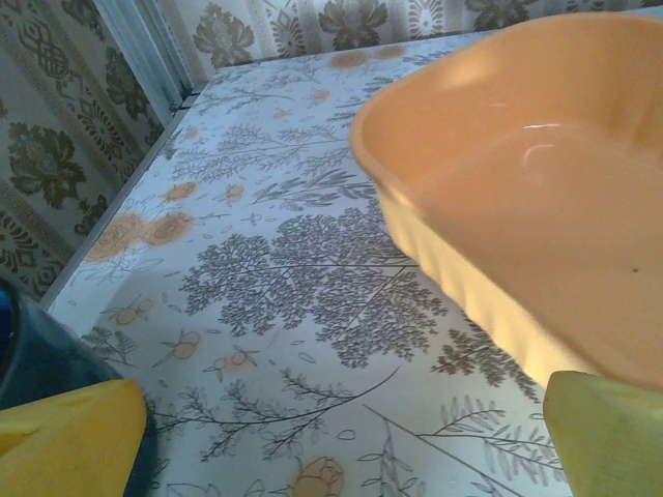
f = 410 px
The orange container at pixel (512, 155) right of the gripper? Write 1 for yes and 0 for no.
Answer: 1
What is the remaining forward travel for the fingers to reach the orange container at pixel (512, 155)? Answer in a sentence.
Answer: The approach depth from the fingertips to the orange container at pixel (512, 155) is about 17.1 centimeters.
